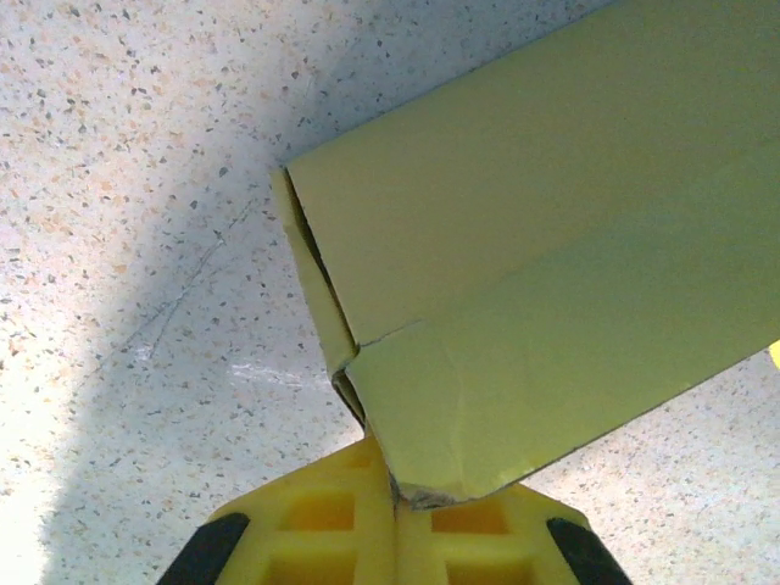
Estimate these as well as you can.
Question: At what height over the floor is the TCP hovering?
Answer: The tips are 5.4 inches up.

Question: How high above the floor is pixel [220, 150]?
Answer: Its height is 0.0 inches.

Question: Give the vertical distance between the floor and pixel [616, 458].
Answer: Its height is 0.0 inches.

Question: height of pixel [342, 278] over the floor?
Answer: It's 4.4 inches up.

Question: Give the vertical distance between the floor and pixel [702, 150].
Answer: Its height is 4.7 inches.

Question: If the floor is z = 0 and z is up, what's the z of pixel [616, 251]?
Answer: It's 5.3 inches up.

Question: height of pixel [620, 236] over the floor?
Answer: Its height is 5.2 inches.

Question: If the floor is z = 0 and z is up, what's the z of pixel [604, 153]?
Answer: It's 4.2 inches up.

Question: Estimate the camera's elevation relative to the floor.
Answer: The camera is at 8.3 inches.

